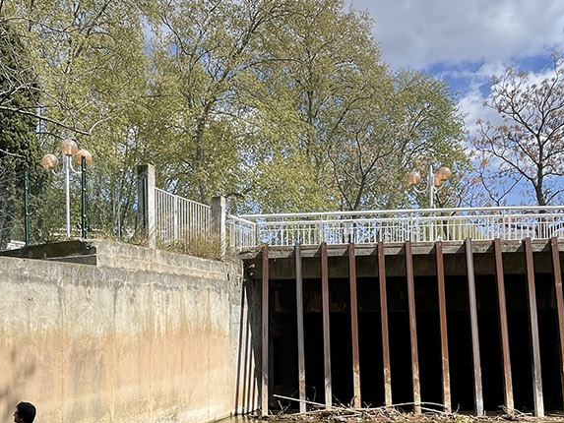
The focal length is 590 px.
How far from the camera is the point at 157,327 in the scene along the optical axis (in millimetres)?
9663

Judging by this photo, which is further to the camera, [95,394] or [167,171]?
[167,171]

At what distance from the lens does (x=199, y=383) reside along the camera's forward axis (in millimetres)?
11093

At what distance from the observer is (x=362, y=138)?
104 feet

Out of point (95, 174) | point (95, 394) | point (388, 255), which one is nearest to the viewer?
point (95, 394)

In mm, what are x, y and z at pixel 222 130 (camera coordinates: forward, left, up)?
(23164, 2428, 2901)

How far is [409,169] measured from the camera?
105 ft

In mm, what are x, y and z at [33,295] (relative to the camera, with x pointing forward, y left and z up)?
(6890, 3105, -1049)

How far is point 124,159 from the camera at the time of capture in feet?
72.2

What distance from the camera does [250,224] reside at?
15.2 metres

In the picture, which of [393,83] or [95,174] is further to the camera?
[393,83]

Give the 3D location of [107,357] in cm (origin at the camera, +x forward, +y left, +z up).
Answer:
(816, 260, -216)

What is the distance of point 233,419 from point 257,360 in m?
1.74

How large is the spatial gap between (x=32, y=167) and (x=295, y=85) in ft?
44.0

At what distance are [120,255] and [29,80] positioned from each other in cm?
712

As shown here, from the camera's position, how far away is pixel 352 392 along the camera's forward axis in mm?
13819

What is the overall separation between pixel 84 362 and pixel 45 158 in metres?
7.25

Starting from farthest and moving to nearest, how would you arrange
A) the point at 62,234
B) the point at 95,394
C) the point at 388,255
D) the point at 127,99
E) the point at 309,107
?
the point at 309,107 > the point at 127,99 > the point at 388,255 > the point at 62,234 > the point at 95,394

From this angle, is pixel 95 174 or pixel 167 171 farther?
pixel 167 171

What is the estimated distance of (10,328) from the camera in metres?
6.44

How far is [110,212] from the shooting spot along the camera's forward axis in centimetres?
1438

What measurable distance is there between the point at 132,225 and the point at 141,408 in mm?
5684

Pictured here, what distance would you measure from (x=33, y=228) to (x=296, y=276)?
19.7 feet
